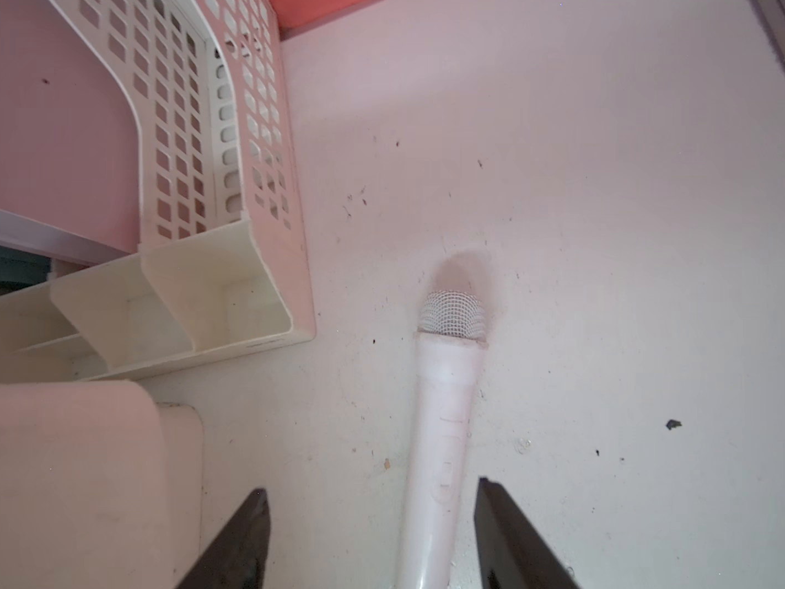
Input: What is the forward (approach-axis) distance from the jaw tips to the microphone?
Output: 109 millimetres.
